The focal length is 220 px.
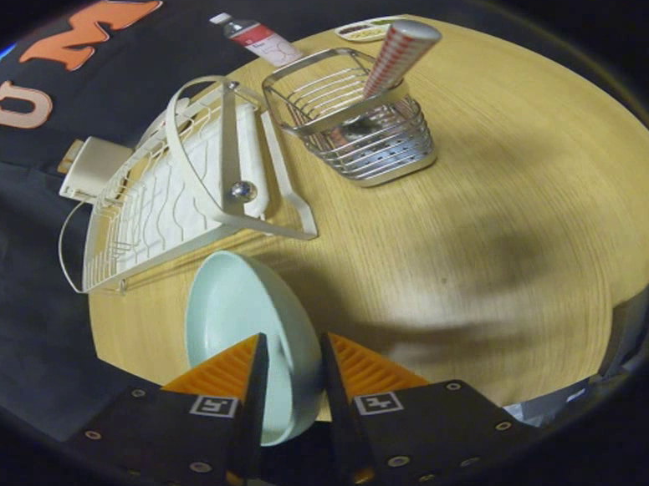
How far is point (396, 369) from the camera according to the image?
0.312 ft

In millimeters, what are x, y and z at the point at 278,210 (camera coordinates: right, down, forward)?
(-49, -35, 237)

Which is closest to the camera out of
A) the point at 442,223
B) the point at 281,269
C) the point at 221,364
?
the point at 221,364

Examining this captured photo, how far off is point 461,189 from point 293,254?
0.527 ft

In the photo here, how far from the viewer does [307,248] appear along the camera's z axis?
215 millimetres

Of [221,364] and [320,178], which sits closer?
[221,364]

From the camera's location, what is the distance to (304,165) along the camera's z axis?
22.5 centimetres

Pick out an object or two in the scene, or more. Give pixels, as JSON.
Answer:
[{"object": "pale green plate", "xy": [241, 310]}, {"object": "wooden table", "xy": [492, 184]}, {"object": "red label", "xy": [257, 36]}, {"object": "small flat dish", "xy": [366, 29]}, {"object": "metal wire basket", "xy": [362, 122]}, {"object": "red-and-white patterned handle", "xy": [401, 55]}]

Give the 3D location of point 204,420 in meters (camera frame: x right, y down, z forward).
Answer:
(-0.035, 0.061, 0.053)

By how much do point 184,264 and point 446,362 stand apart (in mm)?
329

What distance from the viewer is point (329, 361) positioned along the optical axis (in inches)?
4.28

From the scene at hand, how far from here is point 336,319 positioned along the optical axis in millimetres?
192

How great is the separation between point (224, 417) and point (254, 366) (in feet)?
0.14

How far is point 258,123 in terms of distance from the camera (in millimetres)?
262

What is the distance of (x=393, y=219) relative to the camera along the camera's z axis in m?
0.18

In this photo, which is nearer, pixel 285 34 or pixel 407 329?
pixel 407 329

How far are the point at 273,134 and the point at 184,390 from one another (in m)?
0.25

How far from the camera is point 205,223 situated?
0.917ft
